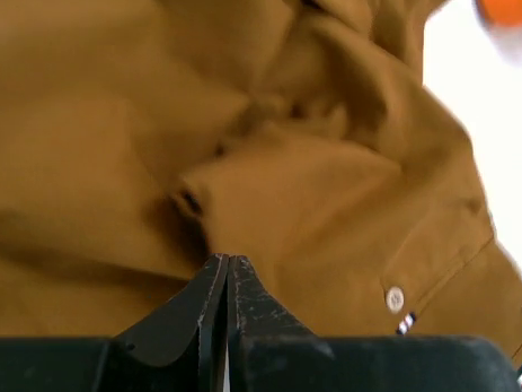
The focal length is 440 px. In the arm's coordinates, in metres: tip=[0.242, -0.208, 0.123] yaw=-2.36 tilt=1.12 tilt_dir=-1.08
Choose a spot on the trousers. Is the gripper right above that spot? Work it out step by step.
Trousers: pixel (219, 106)
Spot straight below the gripper: (153, 268)
Offset right in the image ~ 0.034 m
Offset up in the image ~ 0.088 m
Image right, in the arm's axes = (cos(yaw), sin(yaw)) = (cos(-2.36), sin(-2.36)) = (-0.710, -0.704)
Image up, in the arm's axes = (-sin(yaw), cos(yaw)) = (0.704, -0.710)
Move = offset right * image right + offset up * image up = 0.034 * (-0.710, -0.704) + 0.088 * (0.704, -0.710) = (0.038, -0.086) m
Goal = tip + move = (0.242, -0.208) + (0.038, -0.086) = (0.280, -0.294) m
Length of the move = sqrt(0.038**2 + (-0.086)**2) = 0.094 m
Lined up (within 0.02 m)? 0.094 >= 0.02, so no
